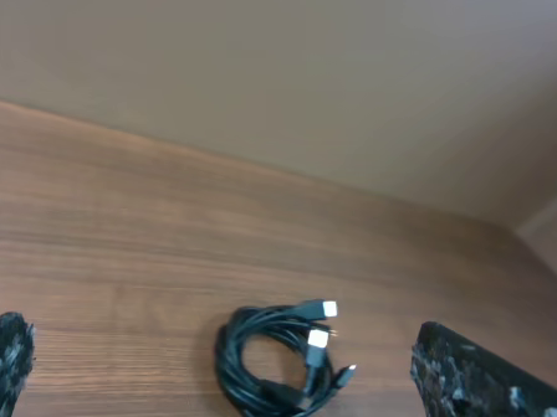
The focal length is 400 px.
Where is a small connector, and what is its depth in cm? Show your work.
Pixel: (316, 310)
Edges: (290, 309), (337, 309)
Size in the image = 337 − 290 = 47 px
Physical size ≈ 4.8 cm
Distance from the camera = focal length × physical size / size in the image = 400 × 4.8 / 47 = 40.9 cm
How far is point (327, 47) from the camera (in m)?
0.577
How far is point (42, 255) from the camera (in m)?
0.378
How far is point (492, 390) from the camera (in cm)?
6.9
